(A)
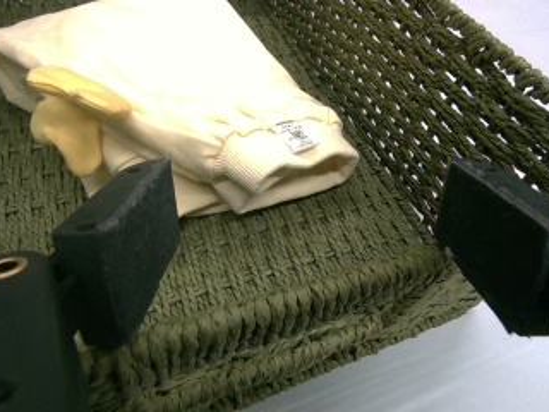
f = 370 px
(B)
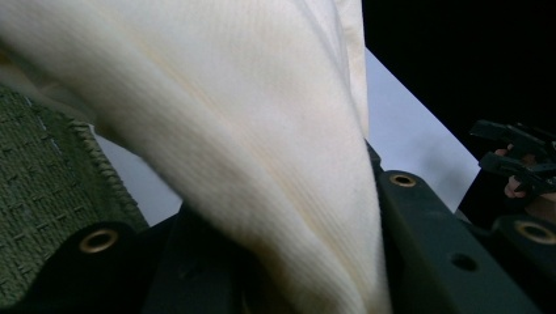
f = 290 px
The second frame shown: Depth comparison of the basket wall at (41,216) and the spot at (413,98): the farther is the spot at (413,98).
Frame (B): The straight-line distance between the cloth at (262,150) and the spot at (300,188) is 12 millimetres.
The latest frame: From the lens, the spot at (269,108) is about 65 millimetres away.
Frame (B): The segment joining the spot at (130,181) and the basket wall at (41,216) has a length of 67 millimetres.
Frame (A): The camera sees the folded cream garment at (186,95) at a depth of 207 millimetres.
